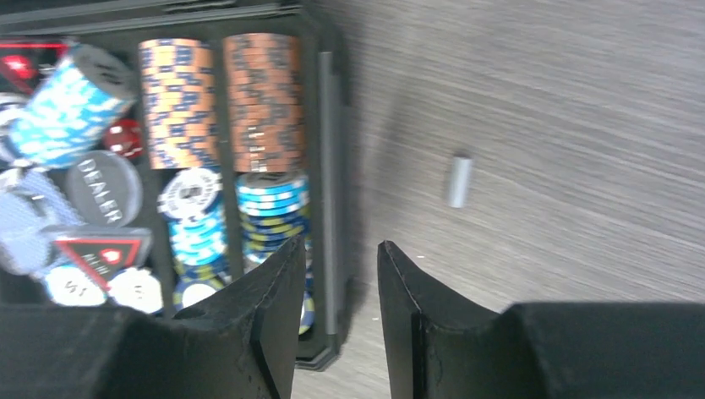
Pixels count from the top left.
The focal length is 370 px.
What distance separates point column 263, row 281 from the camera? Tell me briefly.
9.6 centimetres from the camera.

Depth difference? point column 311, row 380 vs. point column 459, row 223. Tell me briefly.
4.6 centimetres, approximately.

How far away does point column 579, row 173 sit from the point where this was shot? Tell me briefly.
Maybe 21.5 centimetres.

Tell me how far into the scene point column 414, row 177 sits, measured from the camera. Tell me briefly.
About 23.7 centimetres.

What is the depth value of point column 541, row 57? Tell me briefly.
Depth: 20.9 centimetres.

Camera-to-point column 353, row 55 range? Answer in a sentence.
Point column 353, row 55 sits about 23.1 centimetres away.

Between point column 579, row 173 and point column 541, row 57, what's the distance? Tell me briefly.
About 7.1 centimetres, straight-line.

